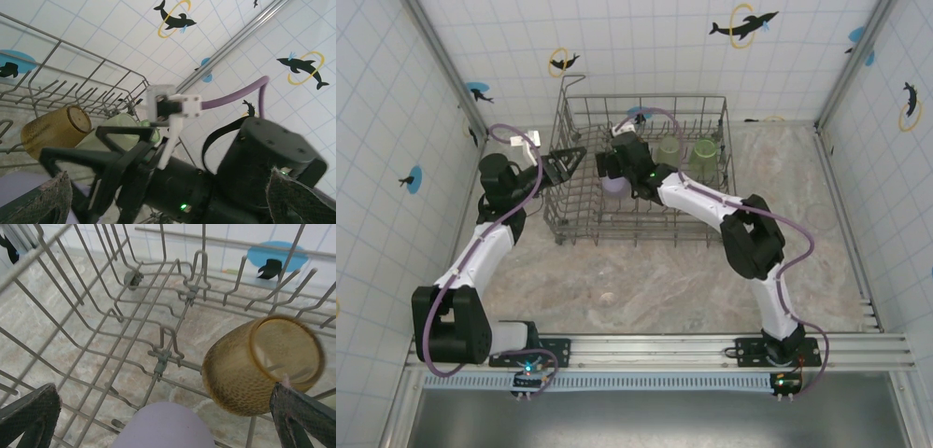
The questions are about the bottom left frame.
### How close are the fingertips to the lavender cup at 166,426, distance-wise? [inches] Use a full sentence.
The lavender cup at 166,426 lies roughly 3.2 inches from the fingertips.

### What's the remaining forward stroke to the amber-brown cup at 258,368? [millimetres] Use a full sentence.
Counting only the direction the gripper points, the amber-brown cup at 258,368 is ahead of the jaw tips by 36 millimetres.

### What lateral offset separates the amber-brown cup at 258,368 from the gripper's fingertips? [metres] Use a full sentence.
The left/right gap between the gripper fingers and the amber-brown cup at 258,368 measures 0.058 metres to the right.

